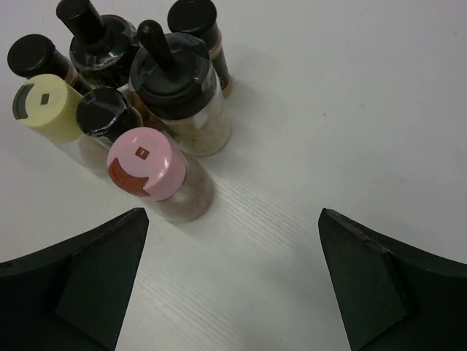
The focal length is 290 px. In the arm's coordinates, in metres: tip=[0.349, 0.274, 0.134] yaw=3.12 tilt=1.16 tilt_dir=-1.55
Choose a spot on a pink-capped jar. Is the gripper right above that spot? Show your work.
Pink-capped jar: at (147, 166)
Spot straight below the gripper: (249, 237)
Offset right in the image: about -0.059 m
Offset up in the image: about 0.038 m
Image right, in the arm's axes = (cos(yaw), sin(yaw)) = (cos(3.12), sin(3.12)) = (-1.000, 0.022)
Image up, in the arm's axes = (-sin(yaw), cos(yaw)) = (-0.022, -1.000)
Move = offset right * image right + offset up * image up = -0.059 * (-1.000, 0.022) + 0.038 * (-0.022, -1.000) = (0.058, -0.039) m
Target = tip + move = (0.349, 0.274) + (0.058, -0.039) = (0.407, 0.235) m
Distance to move = sqrt(0.058^2 + (-0.039)^2) = 0.070 m
Lined up (within 0.02 m)? 0.070 >= 0.02, so no
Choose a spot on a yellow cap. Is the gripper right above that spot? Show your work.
Yellow cap: at (46, 102)
Spot straight below the gripper: (249, 237)
Offset right in the image: about -0.144 m
Offset up in the image: about 0.093 m
Image right, in the arm's axes = (cos(yaw), sin(yaw)) = (cos(3.12), sin(3.12)) = (-1.000, 0.022)
Image up, in the arm's axes = (-sin(yaw), cos(yaw)) = (-0.022, -1.000)
Move = offset right * image right + offset up * image up = -0.144 * (-1.000, 0.022) + 0.093 * (-0.022, -1.000) = (0.142, -0.096) m
Target = tip + move = (0.349, 0.274) + (0.142, -0.096) = (0.491, 0.178) m
Distance to move = sqrt(0.142^2 + (-0.096)^2) = 0.171 m
Lined up (within 0.02 m)? 0.171 >= 0.02, so no
